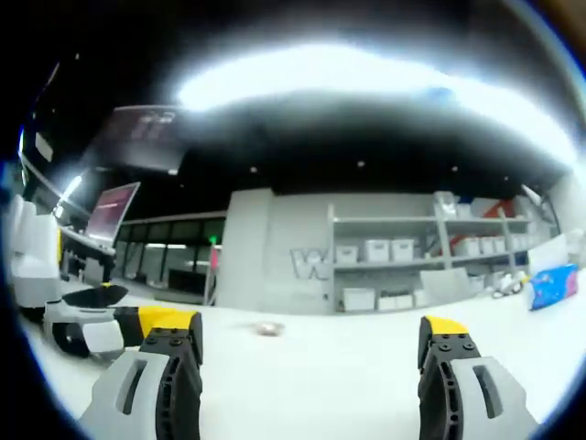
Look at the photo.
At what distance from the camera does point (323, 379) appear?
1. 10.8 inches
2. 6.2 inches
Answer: 2. 6.2 inches
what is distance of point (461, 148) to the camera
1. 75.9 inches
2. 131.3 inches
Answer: 1. 75.9 inches
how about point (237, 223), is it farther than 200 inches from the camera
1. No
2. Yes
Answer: 1. No
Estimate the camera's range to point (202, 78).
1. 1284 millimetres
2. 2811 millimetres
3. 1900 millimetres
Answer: 1. 1284 millimetres
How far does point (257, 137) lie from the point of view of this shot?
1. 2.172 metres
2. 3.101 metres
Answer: 1. 2.172 metres
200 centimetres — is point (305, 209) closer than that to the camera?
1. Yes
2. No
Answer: 2. No
